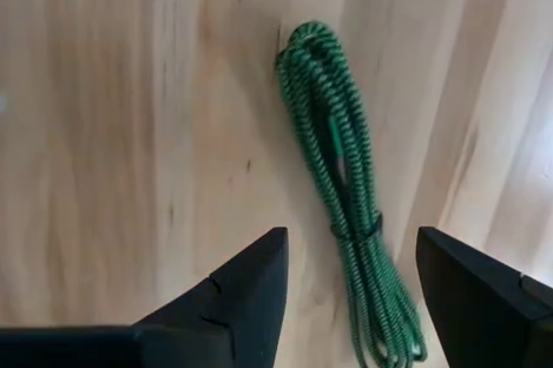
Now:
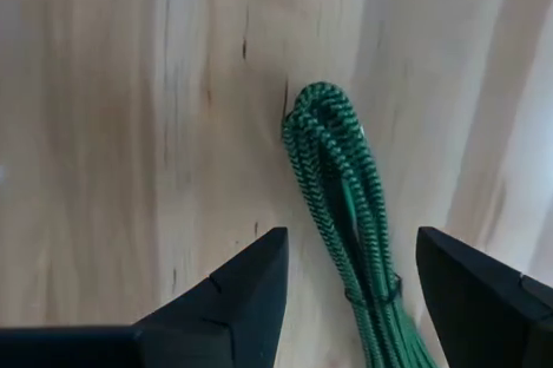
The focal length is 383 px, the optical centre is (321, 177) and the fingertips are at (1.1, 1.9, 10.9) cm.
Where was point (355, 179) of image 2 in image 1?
[343, 114]
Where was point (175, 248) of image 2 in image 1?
[171, 184]
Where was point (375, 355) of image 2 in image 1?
[357, 289]
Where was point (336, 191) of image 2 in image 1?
[324, 125]
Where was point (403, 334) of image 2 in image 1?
[384, 268]
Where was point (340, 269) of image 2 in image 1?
[327, 205]
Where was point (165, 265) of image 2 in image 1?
[162, 201]
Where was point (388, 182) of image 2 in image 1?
[372, 118]
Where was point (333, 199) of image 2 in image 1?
[322, 132]
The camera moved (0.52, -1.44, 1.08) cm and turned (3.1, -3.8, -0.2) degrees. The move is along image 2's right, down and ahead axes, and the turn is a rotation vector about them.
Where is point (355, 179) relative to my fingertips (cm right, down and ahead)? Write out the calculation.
In image 1: (343, 114)
Lens distortion: small
Corrected for the turn = (343, 114) rotated by (-3.1, 3.8, 0.2) degrees = (369, 135)
Parallax in y = 135 - 179 = -44 px
Pixels from centre = 135 - 177 = -42 px
Depth = (focal length * move down - pixels from centre * move ahead) / parallax = (383 * (-1.44) - (-42) * 1.08) / (-44) = (-551.52 - (-45.36)) / (-44) = -506.16 / (-44) = 11.5 cm
Right of the camera = (x - centre x) * depth / focal length = (355 - 321) * 11.5 / 383 = 1.0 cm
Down from the camera = (y - centre y) * depth / focal length = (179 - 177) * 11.5 / 383 = 0.1 cm
Offset = (right, down, depth) - fingertips = (1.0, 0.1, 11.5) - (1.1, 1.9, 10.9) = (-0.1, -1.8, 0.6) cm
Would closing now pinch that exact spot? maybe
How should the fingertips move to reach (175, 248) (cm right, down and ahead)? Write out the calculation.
In image 1: (171, 184)
Lens distortion: small
Corrected for the turn = (171, 184) rotated by (-3.1, 3.8, 0.2) degrees = (199, 204)
Parallax in y = 204 - 248 = -44 px
Pixels from centre = 204 - 177 = 27 px
Depth = (focal length * move down - pixels from centre * move ahead) / parallax = (383 * (-1.44) - 27 * 1.08) / (-44) = (-551.52 - 29.16) / (-44) = -580.68 / (-44) = 13.2 cm
Right of the camera = (x - centre x) * depth / focal length = (175 - 321) * 13.2 / 383 = -5.0 cm
Down from the camera = (y - centre y) * depth / focal length = (248 - 177) * 13.2 / 383 = 2.4 cm
Offset = (right, down, depth) - fingertips = (-5.0, 2.4, 13.2) - (1.1, 1.9, 10.9) = (-6.1, 0.5, 2.3) cm
Would closing now pinch that exact spot? no
